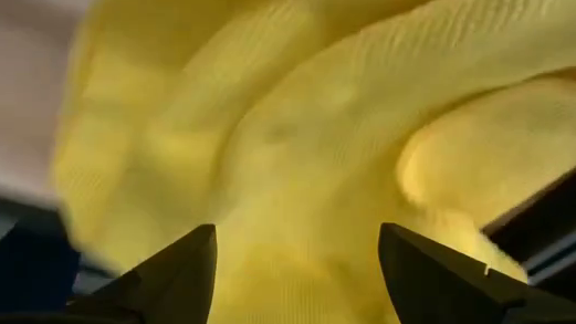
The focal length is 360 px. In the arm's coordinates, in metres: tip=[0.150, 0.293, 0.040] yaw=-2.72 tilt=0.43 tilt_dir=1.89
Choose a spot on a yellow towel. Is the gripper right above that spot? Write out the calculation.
Yellow towel: pixel (352, 144)
Spot straight below the gripper: (302, 148)
Offset right in the picture ≈ 0.020 m
Offset up in the picture ≈ 0.000 m
Picture right, in the arm's axes = (cos(yaw), sin(yaw)) = (cos(-2.72), sin(-2.72)) = (-0.912, -0.409)
Picture up, in the arm's axes = (-sin(yaw), cos(yaw)) = (0.409, -0.912)
Move = offset right · picture right + offset up · picture up = 0.020 · (-0.912, -0.409) + 0.000 · (0.409, -0.912) = (-0.018, -0.008) m
Goal = tip + move = (0.150, 0.293) + (-0.018, -0.008) = (0.132, 0.285) m
Distance to move = √((-0.018)² + (-0.008)²) = 0.01970 m
Lined up (within 0.02 m)? 0.01970 < 0.02, so yes
